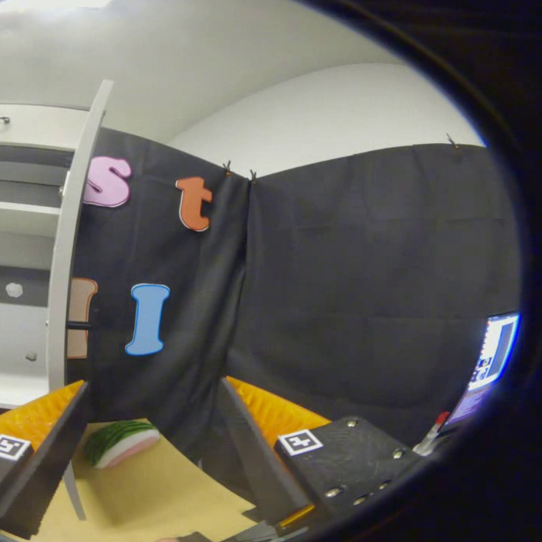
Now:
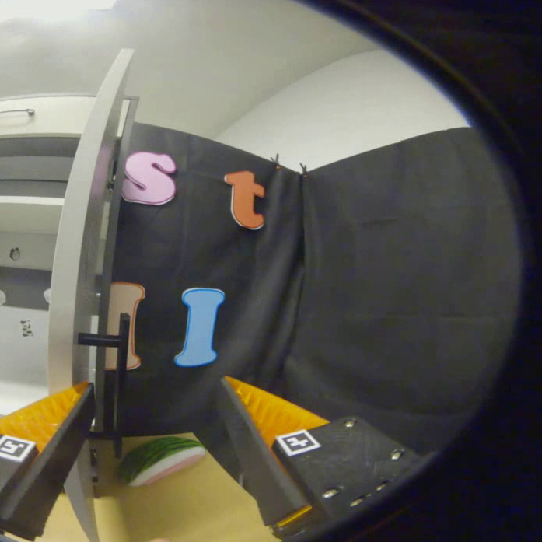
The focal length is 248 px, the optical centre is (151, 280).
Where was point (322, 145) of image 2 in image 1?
[271, 154]
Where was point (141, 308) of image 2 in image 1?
[94, 301]
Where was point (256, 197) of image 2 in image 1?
[203, 201]
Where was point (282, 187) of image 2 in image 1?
[230, 192]
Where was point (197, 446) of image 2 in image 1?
[151, 429]
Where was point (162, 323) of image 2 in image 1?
[113, 315]
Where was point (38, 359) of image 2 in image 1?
[2, 350]
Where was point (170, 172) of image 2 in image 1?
[126, 176]
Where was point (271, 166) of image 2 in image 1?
[222, 172]
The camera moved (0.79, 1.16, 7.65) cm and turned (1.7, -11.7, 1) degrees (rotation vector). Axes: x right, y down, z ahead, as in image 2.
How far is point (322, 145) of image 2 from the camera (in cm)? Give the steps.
Match in image 1: (271, 154)
Lens distortion: too large to triangulate
Depth by eye ≈ 85.9 cm
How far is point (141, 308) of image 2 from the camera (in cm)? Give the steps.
Match in image 1: (94, 301)
Lens distortion: small
Without the rotation = (94, 301) rotated by (-1.7, 11.7, -1) degrees = (146, 308)
Disparity in x = 146 - 141 = 5 px, too small to triangulate
Depth by eye ≈ 77.9 cm
